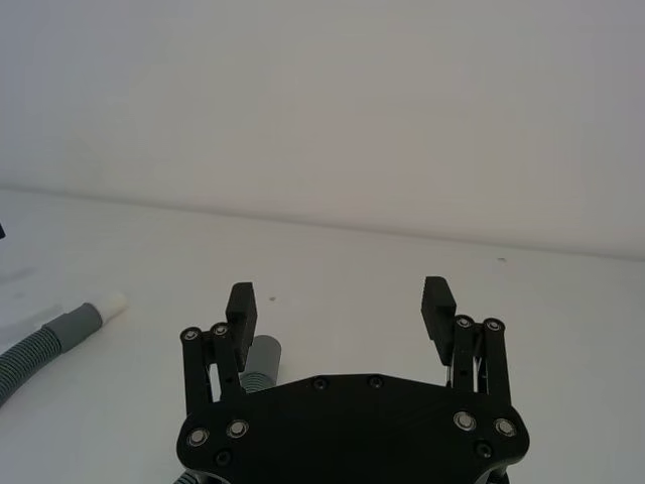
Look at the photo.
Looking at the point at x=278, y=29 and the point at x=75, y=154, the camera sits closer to the point at x=278, y=29.
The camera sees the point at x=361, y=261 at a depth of 43.3 centimetres.
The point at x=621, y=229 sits 44.7 centimetres from the camera.
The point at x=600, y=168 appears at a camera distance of 41.7 centimetres.
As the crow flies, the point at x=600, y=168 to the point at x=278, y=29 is 36.7 centimetres.
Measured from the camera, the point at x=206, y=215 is 50.6 centimetres away.
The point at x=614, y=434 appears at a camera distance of 27.1 centimetres.
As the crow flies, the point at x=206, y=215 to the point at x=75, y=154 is 19.6 centimetres.
